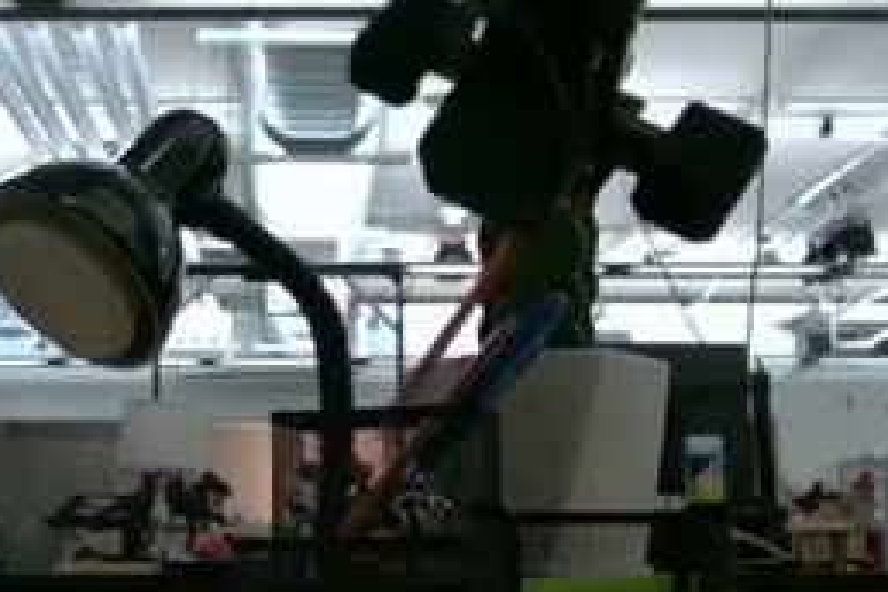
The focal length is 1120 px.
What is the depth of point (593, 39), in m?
0.441
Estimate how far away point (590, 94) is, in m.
0.455
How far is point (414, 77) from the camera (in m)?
0.507
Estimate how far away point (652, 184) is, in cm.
46.9
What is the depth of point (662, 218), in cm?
47.5
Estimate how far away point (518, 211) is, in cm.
45.1
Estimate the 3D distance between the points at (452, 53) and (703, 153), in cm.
12.3
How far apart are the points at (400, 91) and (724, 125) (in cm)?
14.1
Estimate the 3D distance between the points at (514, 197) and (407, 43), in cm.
11.3
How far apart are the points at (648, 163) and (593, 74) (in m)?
0.044
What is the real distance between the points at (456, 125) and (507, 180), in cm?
3.3
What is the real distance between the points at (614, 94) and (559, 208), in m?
0.073
